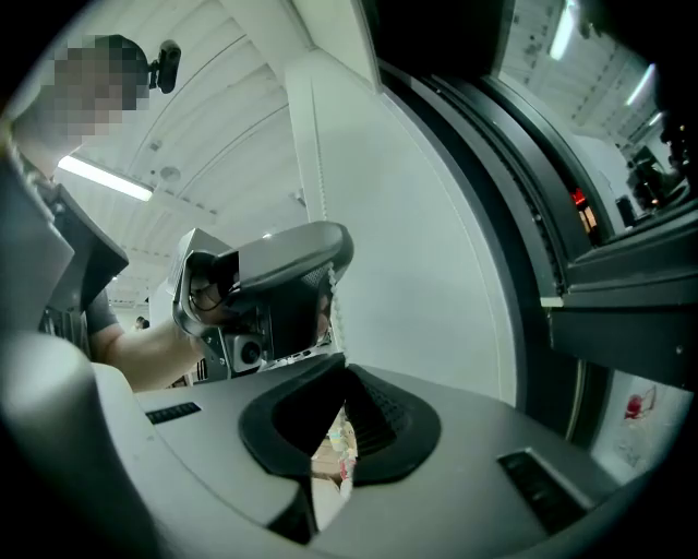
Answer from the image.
Q1. Range to the spot at pixel (468, 149)? Use a full sentence.
A1. Relative to the camera, the spot at pixel (468, 149) sits at a depth of 16.7 centimeters.

Q2. Range to the spot at pixel (382, 318)? Use a full sentence.
A2. Relative to the camera, the spot at pixel (382, 318) sits at a depth of 22.2 centimeters.

Q3. Range to the spot at pixel (447, 181)? Use a full sentence.
A3. Relative to the camera, the spot at pixel (447, 181) sits at a depth of 20.5 centimeters.

Q4. Range to the spot at pixel (345, 195)? Use a full sentence.
A4. Relative to the camera, the spot at pixel (345, 195) sits at a depth of 25.6 centimeters.

Q5. Range to the spot at pixel (253, 142)? Use a full sentence.
A5. Relative to the camera, the spot at pixel (253, 142) sits at a depth of 113.0 centimeters.

